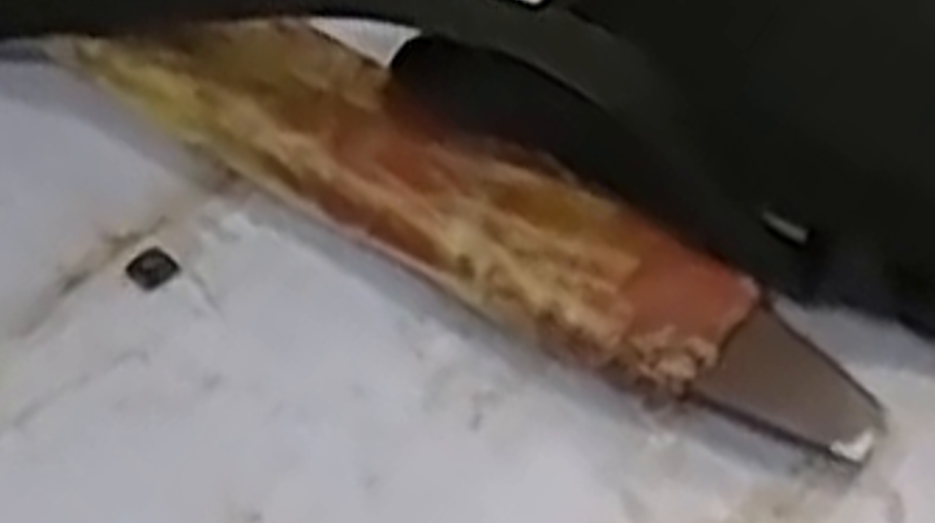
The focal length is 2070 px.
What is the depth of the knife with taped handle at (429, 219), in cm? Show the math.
Endpoints: (157, 35), (874, 447)
Real span ≈ 16.3 cm
Apparent span = √((874 - 157)² + (447 - 35)²) = 827 px
Depth = focal length × real span / apparent span = 2070 × 16.3 / 827 = 40.8 cm
